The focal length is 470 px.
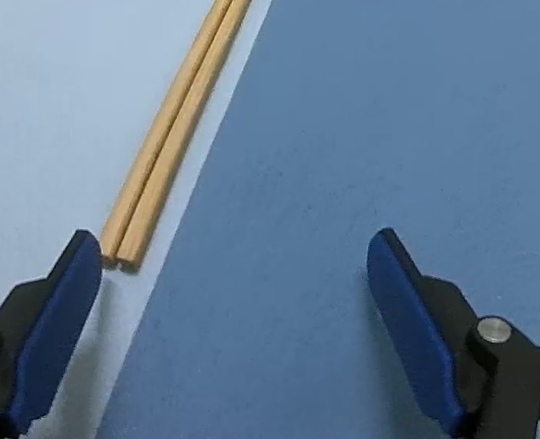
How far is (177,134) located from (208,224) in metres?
0.035

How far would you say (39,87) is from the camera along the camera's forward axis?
0.570 feet

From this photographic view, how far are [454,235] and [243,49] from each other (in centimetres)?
11.0

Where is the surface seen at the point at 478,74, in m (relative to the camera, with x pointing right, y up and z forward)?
(0.087, 0.055, 0.171)

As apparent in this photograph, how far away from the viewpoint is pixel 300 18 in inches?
7.43

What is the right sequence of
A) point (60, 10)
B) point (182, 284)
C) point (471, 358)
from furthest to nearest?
point (60, 10), point (182, 284), point (471, 358)

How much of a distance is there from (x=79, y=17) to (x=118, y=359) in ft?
0.531

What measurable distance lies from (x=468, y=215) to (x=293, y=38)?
0.101m

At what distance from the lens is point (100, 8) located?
0.198 m

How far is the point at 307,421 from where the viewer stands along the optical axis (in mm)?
116

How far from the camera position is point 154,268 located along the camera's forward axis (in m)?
0.137

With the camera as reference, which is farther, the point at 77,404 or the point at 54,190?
the point at 54,190

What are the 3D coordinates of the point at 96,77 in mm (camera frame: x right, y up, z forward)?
(-71, 57, 175)

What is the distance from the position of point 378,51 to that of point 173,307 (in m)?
0.127

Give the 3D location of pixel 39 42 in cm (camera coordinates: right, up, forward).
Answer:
(-10.9, 7.9, 18.8)

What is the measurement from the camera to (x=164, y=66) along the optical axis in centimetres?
17.7

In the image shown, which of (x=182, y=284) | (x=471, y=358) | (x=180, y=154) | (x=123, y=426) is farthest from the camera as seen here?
(x=180, y=154)

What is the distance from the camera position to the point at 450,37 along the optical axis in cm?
18.2

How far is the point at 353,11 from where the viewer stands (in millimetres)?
191

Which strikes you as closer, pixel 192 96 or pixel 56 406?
pixel 56 406

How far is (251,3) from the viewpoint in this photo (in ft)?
0.640

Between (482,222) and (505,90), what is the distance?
0.064m

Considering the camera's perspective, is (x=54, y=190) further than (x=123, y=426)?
Yes
